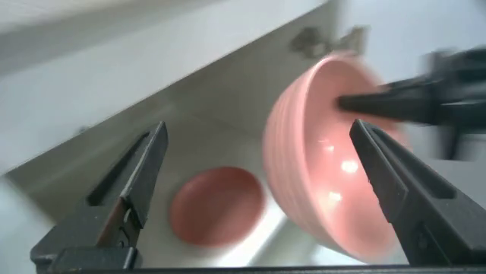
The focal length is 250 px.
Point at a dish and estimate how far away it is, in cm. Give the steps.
Pixel: (216, 205)
Opposite edges: (170, 207), (263, 207)
Size in pixels = 263 - 170 = 93 px
Physical size ~ 17.1 cm
Distance from the camera = focal length * physical size / size in pixels = 250 * 17.1 / 93 = 46.0 cm
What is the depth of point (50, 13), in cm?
9.8
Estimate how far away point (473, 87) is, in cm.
16.2
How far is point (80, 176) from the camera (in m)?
0.540
